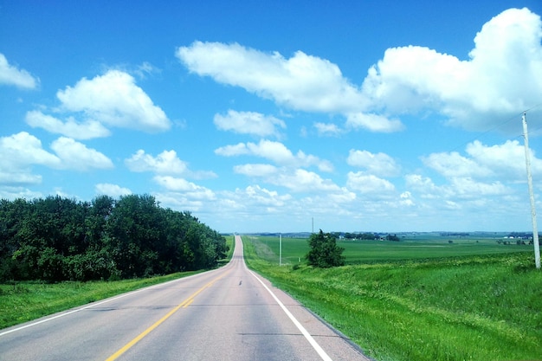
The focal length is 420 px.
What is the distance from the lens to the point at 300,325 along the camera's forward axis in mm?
11648

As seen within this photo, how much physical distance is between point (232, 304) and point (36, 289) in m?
24.5

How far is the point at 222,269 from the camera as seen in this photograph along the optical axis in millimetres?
77250

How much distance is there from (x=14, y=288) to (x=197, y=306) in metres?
23.8

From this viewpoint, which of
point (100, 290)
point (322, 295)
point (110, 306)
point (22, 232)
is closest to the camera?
point (110, 306)

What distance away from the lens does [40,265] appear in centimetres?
5800

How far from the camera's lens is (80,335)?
34.4 feet

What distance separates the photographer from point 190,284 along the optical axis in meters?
32.9

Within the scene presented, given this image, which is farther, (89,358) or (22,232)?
(22,232)

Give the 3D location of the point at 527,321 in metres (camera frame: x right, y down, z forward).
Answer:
(9.73, 5.35, 15.75)

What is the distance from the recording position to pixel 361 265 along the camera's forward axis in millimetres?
52156

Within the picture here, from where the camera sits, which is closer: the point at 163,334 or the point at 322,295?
the point at 163,334

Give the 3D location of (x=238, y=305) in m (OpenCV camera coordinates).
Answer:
(-1.35, 5.19, 17.30)

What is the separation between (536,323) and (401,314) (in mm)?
5015

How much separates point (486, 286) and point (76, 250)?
193 feet

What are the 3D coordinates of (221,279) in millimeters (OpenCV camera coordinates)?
(-4841, 9598, 40406)

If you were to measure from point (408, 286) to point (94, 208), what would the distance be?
5536cm

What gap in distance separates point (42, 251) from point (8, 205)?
14.1 metres

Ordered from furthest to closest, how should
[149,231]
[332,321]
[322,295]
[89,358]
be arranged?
[149,231] > [322,295] > [332,321] > [89,358]

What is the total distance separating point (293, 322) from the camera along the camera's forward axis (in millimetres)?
12344

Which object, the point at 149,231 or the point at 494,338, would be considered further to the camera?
the point at 149,231

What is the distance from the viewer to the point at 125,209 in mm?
69062

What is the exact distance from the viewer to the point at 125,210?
69.1m
